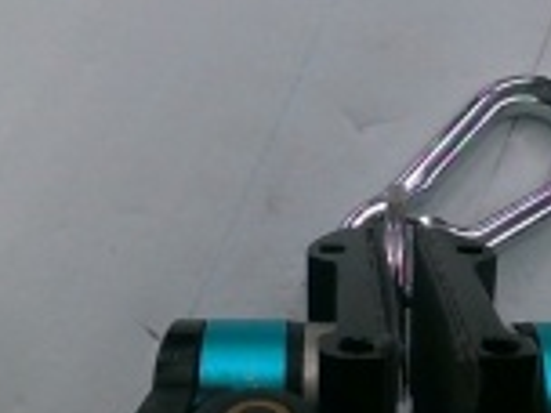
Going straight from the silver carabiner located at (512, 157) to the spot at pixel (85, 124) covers 7.2 cm.
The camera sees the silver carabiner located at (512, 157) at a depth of 12.7 cm.
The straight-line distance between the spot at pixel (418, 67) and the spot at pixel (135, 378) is 6.9 cm.
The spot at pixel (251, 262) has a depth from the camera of 12.6 cm.
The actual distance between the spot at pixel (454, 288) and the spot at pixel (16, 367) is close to 7.5 cm.
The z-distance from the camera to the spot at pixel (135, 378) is 12.3 cm.
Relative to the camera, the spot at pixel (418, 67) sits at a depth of 13.3 cm.
